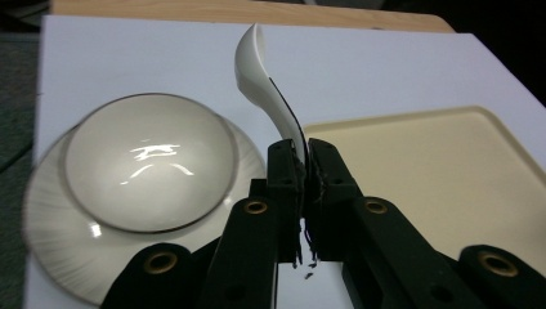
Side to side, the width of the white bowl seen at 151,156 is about 4.4 in.
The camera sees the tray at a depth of 14.7 in.
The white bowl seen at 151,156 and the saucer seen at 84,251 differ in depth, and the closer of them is the saucer.
